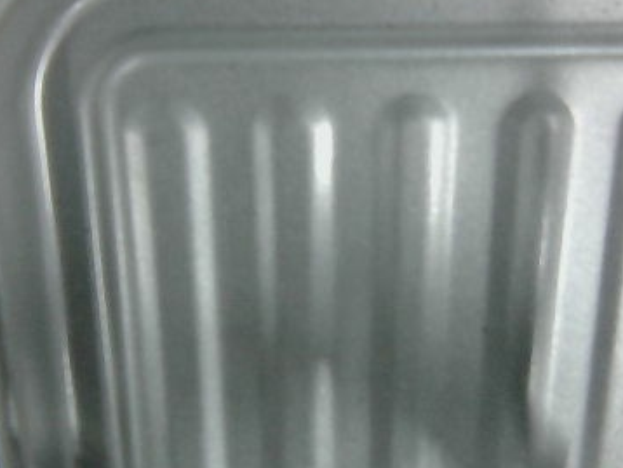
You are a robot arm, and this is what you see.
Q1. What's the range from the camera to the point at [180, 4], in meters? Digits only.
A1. 0.128

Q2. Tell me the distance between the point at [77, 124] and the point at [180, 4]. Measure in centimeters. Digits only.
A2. 2.5

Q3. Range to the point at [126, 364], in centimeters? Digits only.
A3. 14.3

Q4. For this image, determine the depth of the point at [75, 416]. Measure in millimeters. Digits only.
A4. 145

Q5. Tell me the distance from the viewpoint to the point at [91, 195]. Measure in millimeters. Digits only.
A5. 135

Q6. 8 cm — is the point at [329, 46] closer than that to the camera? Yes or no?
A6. no

